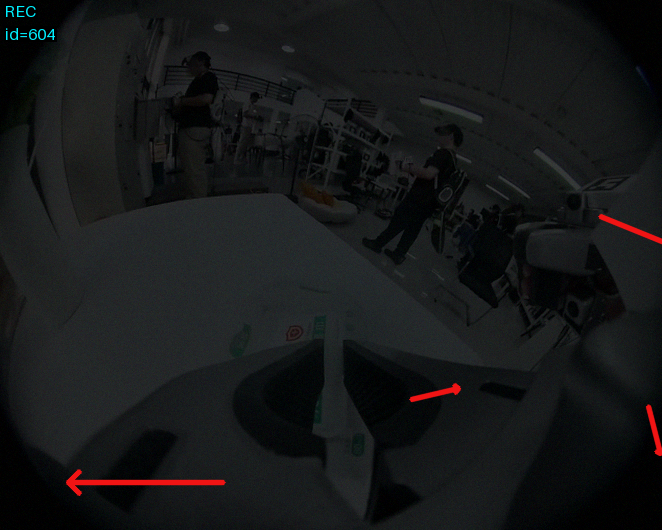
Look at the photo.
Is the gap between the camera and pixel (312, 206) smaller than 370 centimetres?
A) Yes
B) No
A
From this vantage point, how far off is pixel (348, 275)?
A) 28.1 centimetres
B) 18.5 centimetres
A
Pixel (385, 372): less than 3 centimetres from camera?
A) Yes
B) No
B
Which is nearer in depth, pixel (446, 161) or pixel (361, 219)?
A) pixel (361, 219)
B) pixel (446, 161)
B
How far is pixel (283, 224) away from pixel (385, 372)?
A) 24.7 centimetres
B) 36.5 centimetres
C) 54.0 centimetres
B
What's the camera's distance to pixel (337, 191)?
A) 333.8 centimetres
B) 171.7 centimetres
A
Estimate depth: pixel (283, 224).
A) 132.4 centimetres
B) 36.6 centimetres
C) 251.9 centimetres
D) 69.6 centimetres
B
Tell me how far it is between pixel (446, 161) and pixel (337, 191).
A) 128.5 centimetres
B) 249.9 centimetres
B
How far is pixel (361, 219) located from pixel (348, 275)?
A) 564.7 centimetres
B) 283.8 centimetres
B
